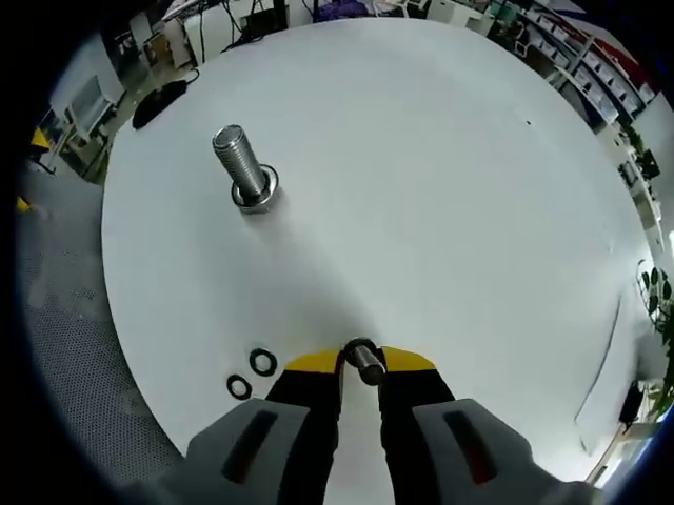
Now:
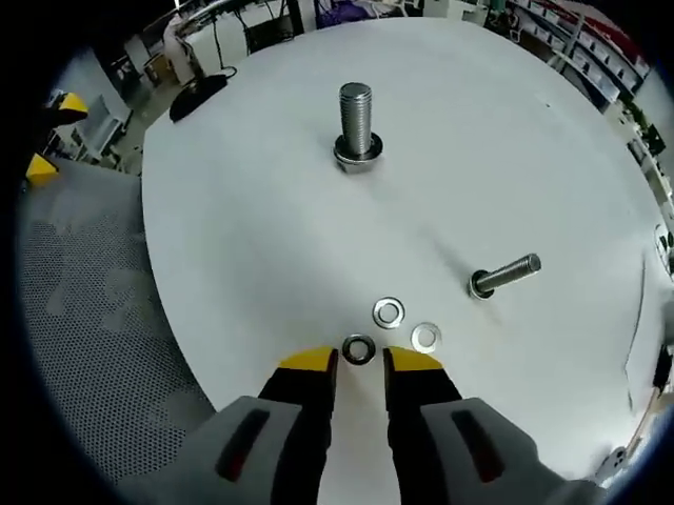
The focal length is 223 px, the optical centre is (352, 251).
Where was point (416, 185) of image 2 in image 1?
[316, 228]
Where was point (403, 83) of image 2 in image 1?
[349, 94]
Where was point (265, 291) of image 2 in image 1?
[176, 321]
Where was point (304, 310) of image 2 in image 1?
[202, 343]
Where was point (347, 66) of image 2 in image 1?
[297, 74]
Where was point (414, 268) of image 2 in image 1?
[294, 322]
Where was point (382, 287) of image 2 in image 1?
[263, 336]
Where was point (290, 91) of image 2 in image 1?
[232, 104]
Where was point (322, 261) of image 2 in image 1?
[216, 302]
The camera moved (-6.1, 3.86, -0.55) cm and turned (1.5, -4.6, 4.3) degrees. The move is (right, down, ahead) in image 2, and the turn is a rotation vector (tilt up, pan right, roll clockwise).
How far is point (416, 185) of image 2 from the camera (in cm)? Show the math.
Same point in image 1: (316, 228)
Lens distortion: small
With the camera's turn undone = (316, 228) rotated by (-1.5, 4.6, -4.3) degrees = (333, 236)
Shift in x = 333 − 416 = -83 px
Pixels from centre = 333 − 352 = -19 px
Depth = (focal length × move right − pixels from centre × move ahead) ÷ shift = (223 × (-6.1) − (-19) × (-0.55)) ÷ (-83) = (-1360.3 − 10.45) ÷ (-83) = -1370.75 ÷ (-83) = 16.5 cm
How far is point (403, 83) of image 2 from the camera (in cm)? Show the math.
Same point in image 1: (349, 94)
Lens distortion: too large to triangulate
Depth ≈ 20.5 cm
